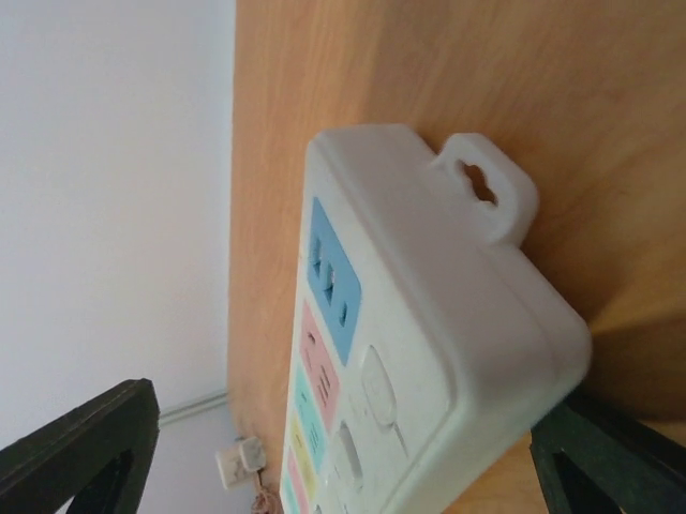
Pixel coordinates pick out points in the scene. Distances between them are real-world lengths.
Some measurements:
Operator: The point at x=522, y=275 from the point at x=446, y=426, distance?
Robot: About 3.0cm.
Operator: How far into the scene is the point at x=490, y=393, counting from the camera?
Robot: About 6.3cm.
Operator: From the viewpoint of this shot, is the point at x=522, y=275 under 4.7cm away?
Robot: Nope.
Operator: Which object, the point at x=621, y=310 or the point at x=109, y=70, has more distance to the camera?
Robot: The point at x=109, y=70.
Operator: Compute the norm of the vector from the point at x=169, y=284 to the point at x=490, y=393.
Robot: About 50.8cm.
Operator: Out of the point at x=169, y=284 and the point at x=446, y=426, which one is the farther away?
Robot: The point at x=169, y=284.
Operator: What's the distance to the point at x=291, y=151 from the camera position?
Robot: About 21.5cm.
